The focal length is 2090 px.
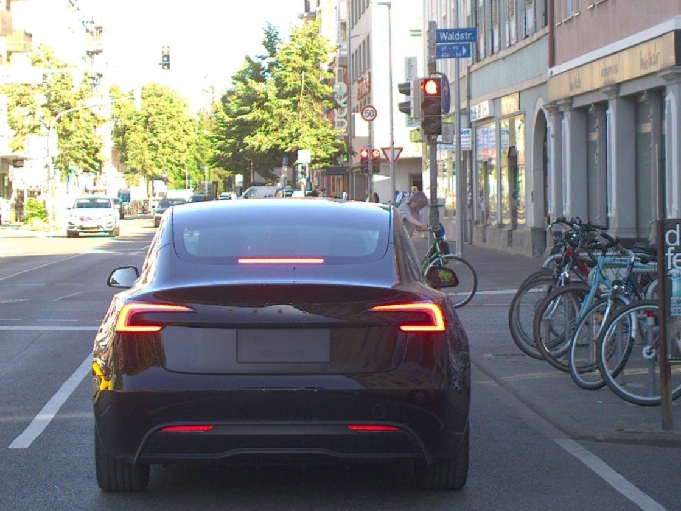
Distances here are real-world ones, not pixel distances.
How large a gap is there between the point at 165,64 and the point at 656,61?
36367 millimetres

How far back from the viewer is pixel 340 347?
31.4 feet

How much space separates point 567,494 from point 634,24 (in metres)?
27.1

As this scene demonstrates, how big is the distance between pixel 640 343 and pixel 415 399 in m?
6.12

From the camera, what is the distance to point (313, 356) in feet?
31.2

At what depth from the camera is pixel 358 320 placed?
9523 millimetres

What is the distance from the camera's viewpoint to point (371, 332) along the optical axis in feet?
31.2

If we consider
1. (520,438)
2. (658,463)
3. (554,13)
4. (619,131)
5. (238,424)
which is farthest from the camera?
(554,13)

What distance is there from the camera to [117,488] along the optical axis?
10.2 meters

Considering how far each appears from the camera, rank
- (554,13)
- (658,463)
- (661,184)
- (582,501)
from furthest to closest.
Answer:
(554,13) > (661,184) > (658,463) > (582,501)

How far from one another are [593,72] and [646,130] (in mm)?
4256

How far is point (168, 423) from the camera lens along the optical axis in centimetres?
961

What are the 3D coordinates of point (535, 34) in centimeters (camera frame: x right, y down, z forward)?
(459, -517, 4919)

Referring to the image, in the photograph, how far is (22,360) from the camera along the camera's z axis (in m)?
18.4

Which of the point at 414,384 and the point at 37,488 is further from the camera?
the point at 37,488

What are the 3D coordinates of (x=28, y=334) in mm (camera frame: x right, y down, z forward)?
(-3240, 812, 21633)

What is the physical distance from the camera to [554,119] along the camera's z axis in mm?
46642

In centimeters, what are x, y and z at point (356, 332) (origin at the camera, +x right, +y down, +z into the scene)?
(7, 35, 949)

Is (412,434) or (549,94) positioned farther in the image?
(549,94)

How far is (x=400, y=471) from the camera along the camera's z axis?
973 centimetres

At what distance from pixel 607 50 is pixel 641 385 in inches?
971

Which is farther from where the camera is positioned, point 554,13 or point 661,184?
point 554,13

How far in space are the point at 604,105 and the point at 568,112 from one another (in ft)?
8.80
